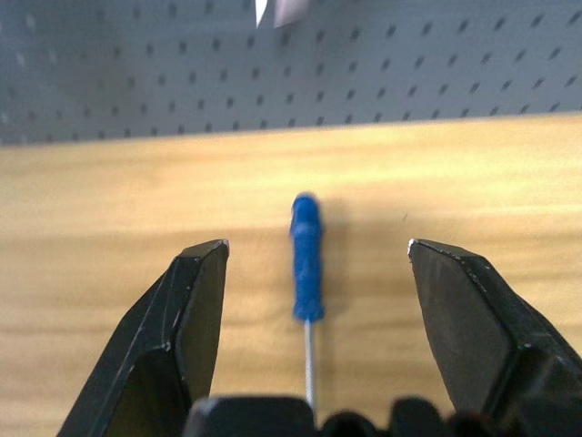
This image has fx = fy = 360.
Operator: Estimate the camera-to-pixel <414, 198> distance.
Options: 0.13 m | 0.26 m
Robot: 0.26 m
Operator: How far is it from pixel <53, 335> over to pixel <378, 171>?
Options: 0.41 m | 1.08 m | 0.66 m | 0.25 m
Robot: 0.25 m
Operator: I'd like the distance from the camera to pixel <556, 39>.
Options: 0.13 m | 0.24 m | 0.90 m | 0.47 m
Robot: 0.24 m
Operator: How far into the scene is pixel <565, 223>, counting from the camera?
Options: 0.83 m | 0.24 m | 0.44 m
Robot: 0.24 m
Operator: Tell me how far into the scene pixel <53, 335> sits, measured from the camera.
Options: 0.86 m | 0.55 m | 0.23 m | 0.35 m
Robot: 0.23 m
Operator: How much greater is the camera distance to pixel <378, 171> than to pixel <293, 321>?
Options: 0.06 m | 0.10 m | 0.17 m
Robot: 0.06 m
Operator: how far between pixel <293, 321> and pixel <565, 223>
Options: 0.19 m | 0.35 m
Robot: 0.19 m
